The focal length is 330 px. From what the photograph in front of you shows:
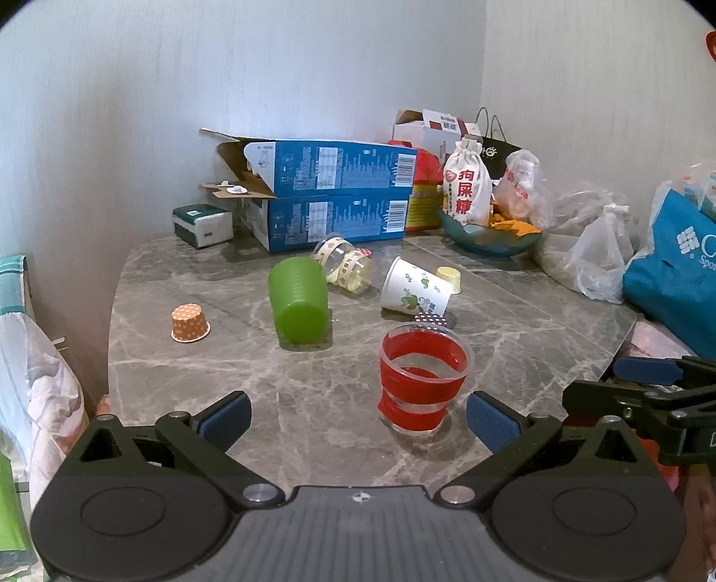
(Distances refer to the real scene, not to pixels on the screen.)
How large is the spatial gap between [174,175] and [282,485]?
2.263 feet

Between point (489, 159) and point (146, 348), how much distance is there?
1014 millimetres

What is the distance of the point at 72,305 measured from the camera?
58.2 centimetres

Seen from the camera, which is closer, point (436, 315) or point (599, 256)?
point (436, 315)

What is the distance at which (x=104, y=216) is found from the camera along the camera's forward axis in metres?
0.556

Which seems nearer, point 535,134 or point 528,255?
point 528,255

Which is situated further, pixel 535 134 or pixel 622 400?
pixel 535 134

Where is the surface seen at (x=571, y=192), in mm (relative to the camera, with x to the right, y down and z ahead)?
(510, -296, 637)

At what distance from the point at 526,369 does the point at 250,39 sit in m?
0.844

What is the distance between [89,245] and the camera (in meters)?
0.559

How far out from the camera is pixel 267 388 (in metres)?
0.299

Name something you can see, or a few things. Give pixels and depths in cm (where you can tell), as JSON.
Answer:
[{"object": "green cup", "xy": [298, 300], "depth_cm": 33.7}, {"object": "marble table", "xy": [224, 372], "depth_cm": 31.1}, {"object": "white cloth bag", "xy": [466, 188], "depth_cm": 60.7}, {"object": "clear printed cup", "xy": [345, 264]}]

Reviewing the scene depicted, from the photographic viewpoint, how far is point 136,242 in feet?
2.068

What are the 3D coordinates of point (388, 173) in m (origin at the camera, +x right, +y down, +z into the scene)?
(0.061, -0.284, 0.621)

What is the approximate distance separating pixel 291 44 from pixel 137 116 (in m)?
0.397

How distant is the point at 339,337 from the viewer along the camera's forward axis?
377 millimetres

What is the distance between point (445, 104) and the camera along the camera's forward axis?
3.011 ft

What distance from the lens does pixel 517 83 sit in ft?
2.720
